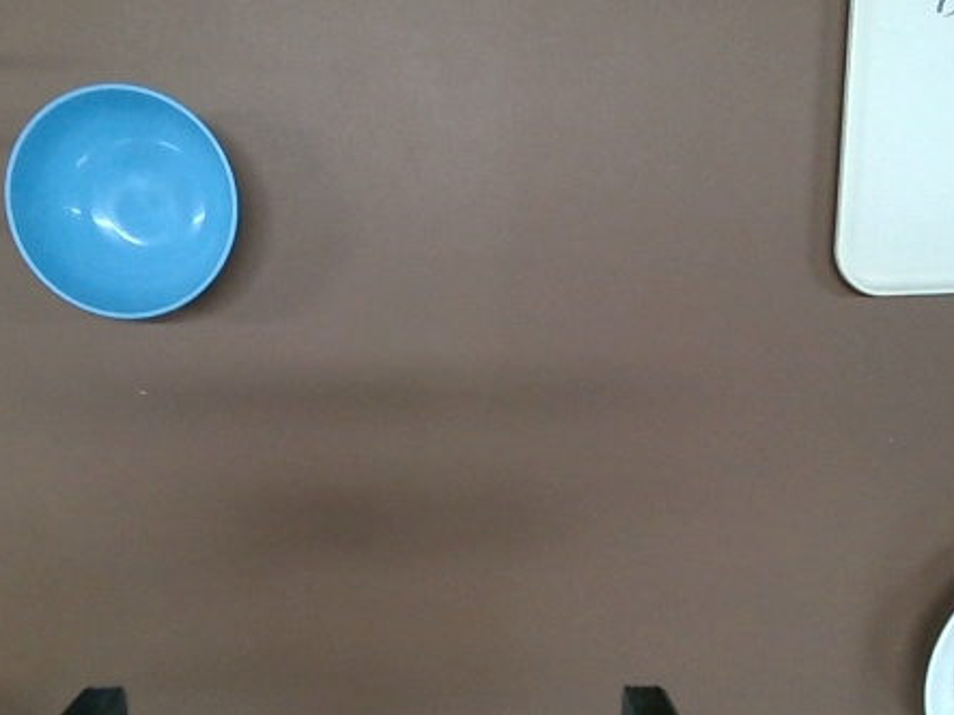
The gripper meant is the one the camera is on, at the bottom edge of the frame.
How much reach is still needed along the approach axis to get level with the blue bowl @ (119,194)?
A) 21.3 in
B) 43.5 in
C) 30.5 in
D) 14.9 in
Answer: D
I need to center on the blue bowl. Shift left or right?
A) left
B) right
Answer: A
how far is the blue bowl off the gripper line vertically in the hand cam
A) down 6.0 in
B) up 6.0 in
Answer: B
